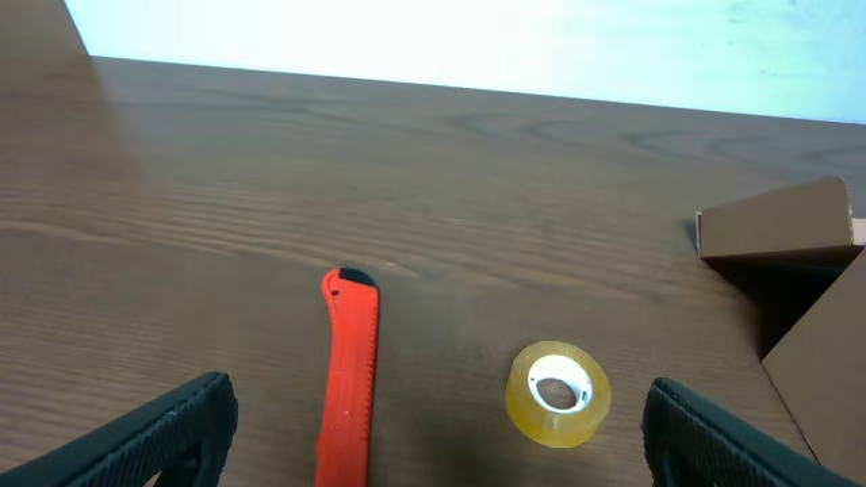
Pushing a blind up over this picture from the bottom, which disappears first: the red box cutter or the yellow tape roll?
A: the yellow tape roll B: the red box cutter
A: the yellow tape roll
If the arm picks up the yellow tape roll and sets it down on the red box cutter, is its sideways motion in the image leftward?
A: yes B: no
A: yes
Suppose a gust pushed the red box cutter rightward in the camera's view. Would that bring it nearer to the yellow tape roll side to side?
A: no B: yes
B: yes
